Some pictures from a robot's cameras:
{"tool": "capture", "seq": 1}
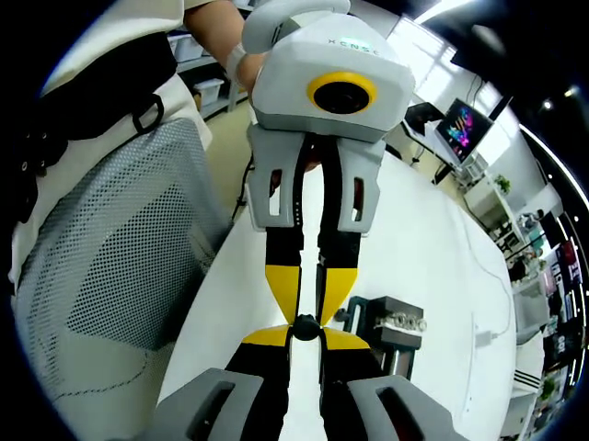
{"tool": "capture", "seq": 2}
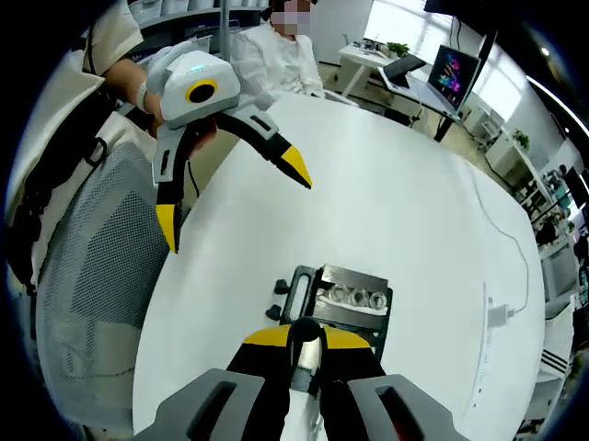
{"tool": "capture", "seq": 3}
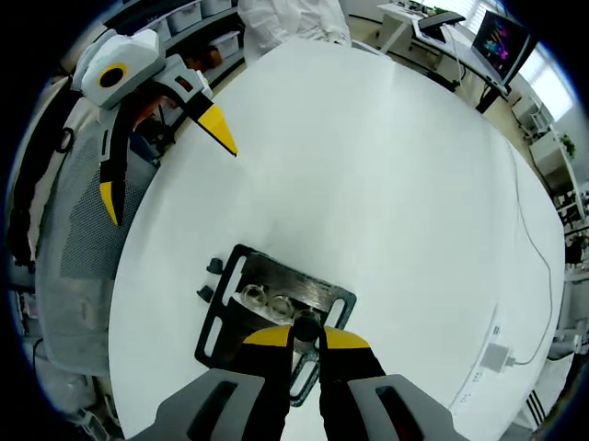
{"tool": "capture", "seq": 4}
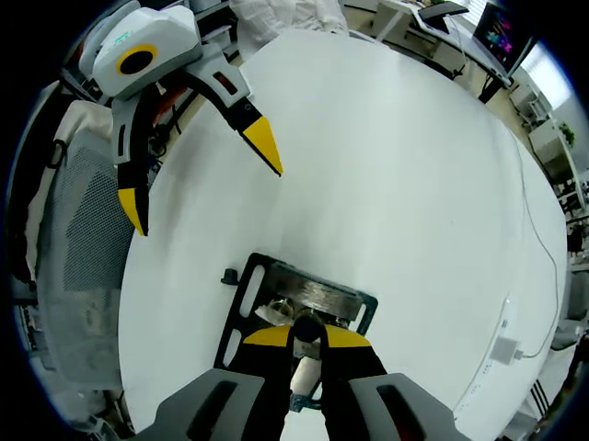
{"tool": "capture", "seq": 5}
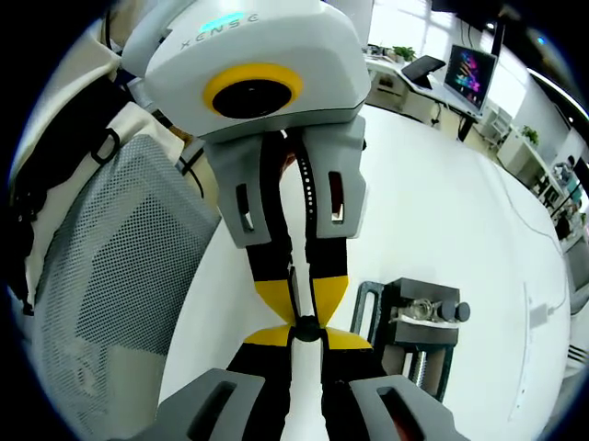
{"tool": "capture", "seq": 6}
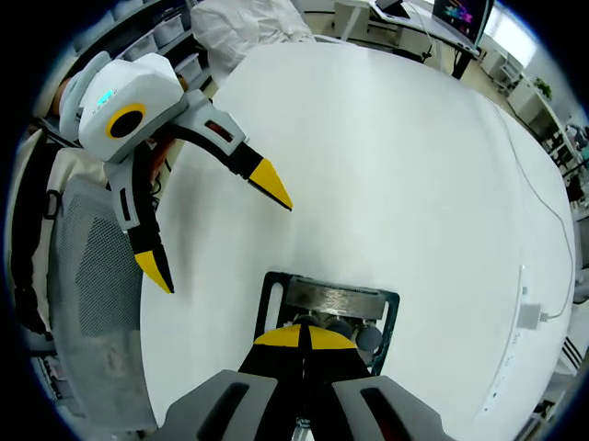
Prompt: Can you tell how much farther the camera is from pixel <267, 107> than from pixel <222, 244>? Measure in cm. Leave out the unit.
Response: 4.0

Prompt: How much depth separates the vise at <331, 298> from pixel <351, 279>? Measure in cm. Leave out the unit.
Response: 4.3

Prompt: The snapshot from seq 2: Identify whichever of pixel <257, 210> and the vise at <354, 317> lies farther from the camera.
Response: pixel <257, 210>

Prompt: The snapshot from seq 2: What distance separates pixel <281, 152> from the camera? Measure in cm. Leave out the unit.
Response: 18.4

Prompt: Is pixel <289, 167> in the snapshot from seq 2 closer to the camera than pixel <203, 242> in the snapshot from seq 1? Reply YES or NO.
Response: YES

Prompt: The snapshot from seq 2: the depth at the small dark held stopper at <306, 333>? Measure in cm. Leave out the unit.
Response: 11.5

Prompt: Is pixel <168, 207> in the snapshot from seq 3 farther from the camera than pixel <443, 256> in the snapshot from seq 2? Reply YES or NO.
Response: NO

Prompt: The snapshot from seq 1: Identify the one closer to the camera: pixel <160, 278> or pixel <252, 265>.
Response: pixel <160, 278>

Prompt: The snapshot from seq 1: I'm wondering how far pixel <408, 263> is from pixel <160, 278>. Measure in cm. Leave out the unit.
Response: 38.9

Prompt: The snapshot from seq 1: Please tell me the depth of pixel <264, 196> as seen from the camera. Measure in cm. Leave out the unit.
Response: 10.9

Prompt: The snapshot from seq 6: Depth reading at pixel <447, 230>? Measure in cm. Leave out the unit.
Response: 18.7

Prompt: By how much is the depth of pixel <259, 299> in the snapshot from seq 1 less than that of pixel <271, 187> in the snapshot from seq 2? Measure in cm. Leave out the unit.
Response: 8.6

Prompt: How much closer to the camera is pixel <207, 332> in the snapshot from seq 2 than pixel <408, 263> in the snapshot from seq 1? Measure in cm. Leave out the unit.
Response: 13.0

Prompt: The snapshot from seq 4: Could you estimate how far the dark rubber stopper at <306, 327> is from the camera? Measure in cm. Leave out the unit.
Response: 11.7

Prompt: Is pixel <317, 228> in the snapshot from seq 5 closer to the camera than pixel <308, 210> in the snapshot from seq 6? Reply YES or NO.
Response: YES

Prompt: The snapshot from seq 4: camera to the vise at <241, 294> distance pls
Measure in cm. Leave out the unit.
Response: 18.1

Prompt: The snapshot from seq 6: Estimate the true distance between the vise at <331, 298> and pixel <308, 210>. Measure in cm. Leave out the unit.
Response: 9.6

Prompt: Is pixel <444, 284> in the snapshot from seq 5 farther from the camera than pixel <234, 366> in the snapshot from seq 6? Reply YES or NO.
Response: YES

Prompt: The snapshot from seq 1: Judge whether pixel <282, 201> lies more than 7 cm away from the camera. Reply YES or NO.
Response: YES

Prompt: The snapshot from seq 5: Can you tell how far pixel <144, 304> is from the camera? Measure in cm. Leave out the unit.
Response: 16.3

